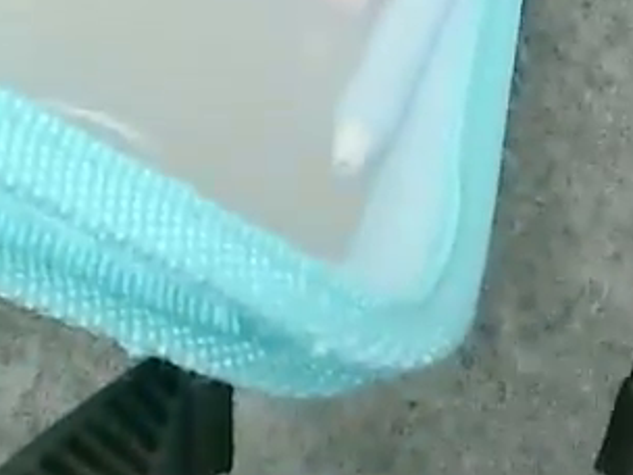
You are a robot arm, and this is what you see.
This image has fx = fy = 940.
(1) Distance of the light blue pen at pixel (413, 44) from the lens? Round it.
Solution: The depth at the light blue pen at pixel (413, 44) is 9 in.
(2) Tell me how far into the scene pixel (205, 446) sits, measured from the camera. Round it.
Solution: The distance from the camera to pixel (205, 446) is 5 in.
(3) Is pixel (550, 180) located more distant from the camera compared to pixel (5, 401)? Yes or no?
Solution: yes
(4) Can you tell how far pixel (479, 465) is from the camera? Round it.
Solution: In this image, the depth of pixel (479, 465) is roughly 8 in.
(5) camera to pixel (579, 248) distance pls
Round it.
Solution: From the viewpoint of this photo, pixel (579, 248) is 9 in away.
(6) i need the depth for pixel (473, 336)
Round it.
Solution: Relative to the camera, pixel (473, 336) sits at a depth of 9 in.
(7) How far from pixel (479, 465) is pixel (579, 248)? Round it.
Solution: The distance from pixel (579, 248) to pixel (479, 465) is 2 in.
(8) Please report the distance between the lens and pixel (521, 263). Round it.
Solution: In camera coordinates, pixel (521, 263) has a depth of 9 in.
